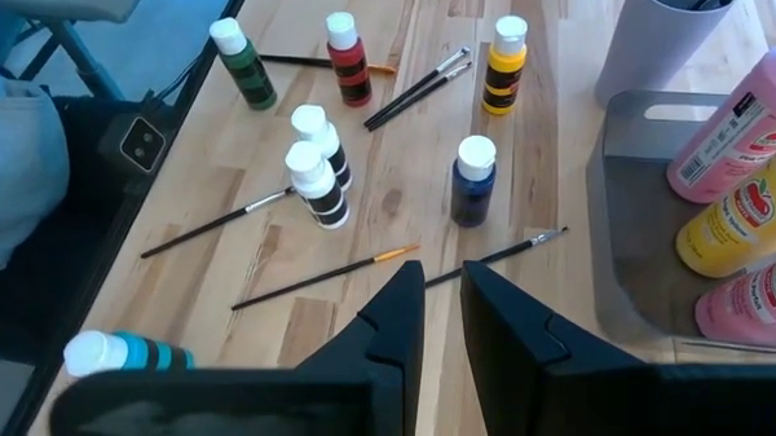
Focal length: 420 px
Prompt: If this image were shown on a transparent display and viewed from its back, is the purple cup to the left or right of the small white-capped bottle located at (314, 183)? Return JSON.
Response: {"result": "left"}

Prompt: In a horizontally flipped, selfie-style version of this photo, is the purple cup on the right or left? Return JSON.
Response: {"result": "left"}

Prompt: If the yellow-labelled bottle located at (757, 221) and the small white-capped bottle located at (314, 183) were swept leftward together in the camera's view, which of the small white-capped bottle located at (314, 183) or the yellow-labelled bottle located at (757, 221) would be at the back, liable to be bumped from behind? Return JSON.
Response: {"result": "the yellow-labelled bottle"}

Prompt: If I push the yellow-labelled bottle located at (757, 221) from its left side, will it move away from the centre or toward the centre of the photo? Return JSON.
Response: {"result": "away from the centre"}

